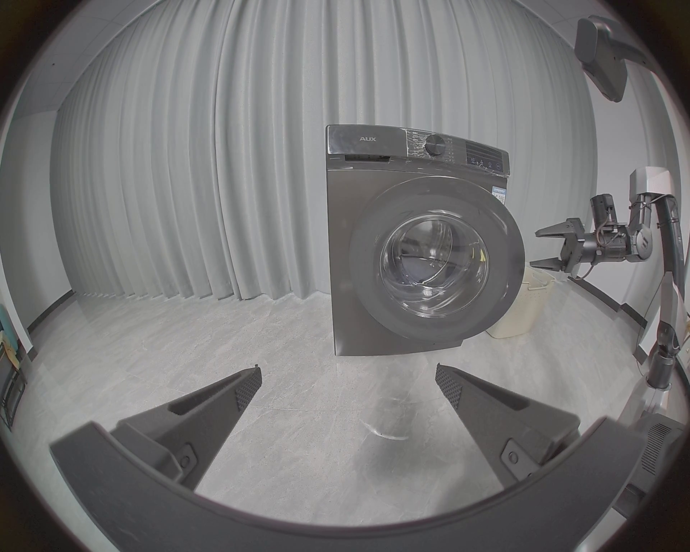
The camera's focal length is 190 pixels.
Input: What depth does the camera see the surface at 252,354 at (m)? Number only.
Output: 0.779
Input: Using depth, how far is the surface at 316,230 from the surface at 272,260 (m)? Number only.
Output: 0.328
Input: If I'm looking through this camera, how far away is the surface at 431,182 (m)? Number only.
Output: 0.377
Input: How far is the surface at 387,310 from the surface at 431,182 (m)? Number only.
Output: 0.391
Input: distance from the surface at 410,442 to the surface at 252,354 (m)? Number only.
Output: 0.737
